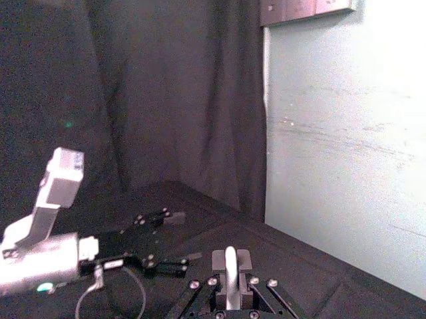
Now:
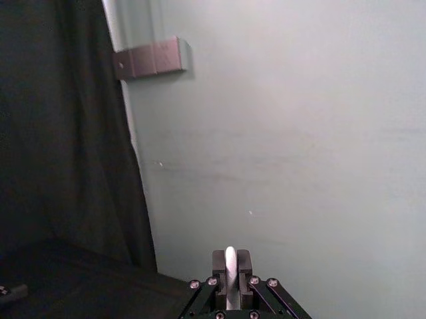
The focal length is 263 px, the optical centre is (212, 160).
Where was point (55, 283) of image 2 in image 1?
[186, 220]
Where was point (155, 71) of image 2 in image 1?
[312, 12]
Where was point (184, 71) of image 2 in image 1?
[352, 12]
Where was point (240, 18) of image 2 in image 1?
out of view
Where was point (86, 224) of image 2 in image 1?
[206, 173]
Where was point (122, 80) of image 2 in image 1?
[266, 27]
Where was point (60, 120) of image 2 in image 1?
[200, 64]
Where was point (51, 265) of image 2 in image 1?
[180, 203]
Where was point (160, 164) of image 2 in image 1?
[291, 123]
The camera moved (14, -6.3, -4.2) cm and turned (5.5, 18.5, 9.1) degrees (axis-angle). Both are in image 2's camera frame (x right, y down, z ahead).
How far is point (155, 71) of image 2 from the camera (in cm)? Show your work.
Same point in image 1: (312, 12)
Lens distortion: small
Without the rotation = (312, 12) rotated by (-5.5, -18.5, -9.1) degrees = (201, 44)
Shift in x = 201 - 155 = 46 px
Pixels from centre = 201 - 212 = -11 px
Depth = (focal length * move right - pixels from centre * move ahead) / shift = (263 * 14 - (-11) * (-4.2)) / 46 = (3682 - 46.2) / 46 = 3635.8 / 46 = 79.0 cm
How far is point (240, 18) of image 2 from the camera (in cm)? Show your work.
Same point in image 1: out of view, so can't triangulate
Depth by eye ≈ 66.3 cm
